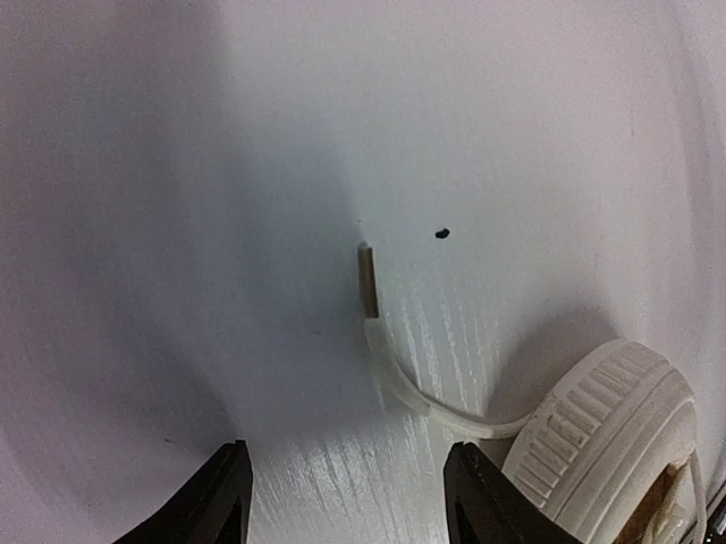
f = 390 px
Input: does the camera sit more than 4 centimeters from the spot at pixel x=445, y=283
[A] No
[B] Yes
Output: B
